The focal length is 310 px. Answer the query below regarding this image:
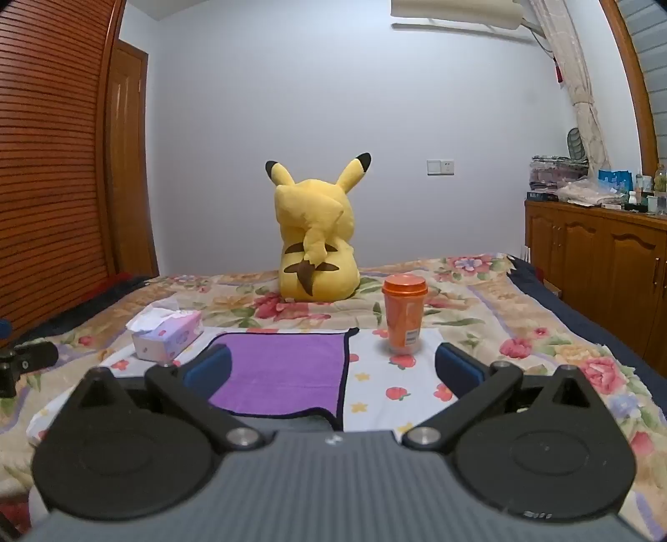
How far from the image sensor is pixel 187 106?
5.569ft

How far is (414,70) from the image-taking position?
1.56 meters

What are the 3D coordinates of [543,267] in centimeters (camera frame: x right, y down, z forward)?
(122.4, -4.2, 152.5)

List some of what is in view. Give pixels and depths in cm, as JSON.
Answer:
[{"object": "wooden cabinet", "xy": [600, 258], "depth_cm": 98.5}]

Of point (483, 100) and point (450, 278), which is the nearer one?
point (450, 278)

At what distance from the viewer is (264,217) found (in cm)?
186.0

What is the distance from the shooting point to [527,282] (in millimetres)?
883

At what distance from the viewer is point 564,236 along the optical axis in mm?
1281

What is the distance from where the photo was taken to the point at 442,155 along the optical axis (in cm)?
168.2

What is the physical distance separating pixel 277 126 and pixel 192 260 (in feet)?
3.46

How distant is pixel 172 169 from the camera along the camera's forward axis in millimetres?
1817

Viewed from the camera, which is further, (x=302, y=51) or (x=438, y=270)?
(x=302, y=51)

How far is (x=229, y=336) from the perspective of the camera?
2.073 ft

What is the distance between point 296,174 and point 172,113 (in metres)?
1.04

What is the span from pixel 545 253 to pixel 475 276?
91.9 cm

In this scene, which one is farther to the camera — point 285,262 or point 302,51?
point 302,51

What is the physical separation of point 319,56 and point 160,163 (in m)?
1.29

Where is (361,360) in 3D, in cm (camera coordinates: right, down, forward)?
(4.5, 15.2, 52.8)
